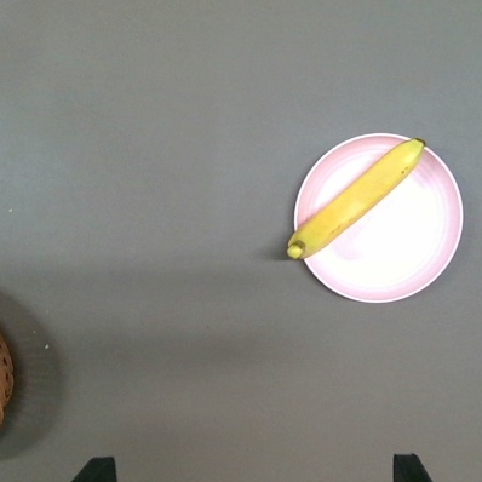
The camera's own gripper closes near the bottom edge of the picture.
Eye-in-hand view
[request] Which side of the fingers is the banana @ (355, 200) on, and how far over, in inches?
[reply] right: 3.6
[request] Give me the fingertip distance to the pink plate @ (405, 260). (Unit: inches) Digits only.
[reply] 17.7
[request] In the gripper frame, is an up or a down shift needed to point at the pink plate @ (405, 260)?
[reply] up
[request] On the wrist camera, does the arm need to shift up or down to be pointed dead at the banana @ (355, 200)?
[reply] up
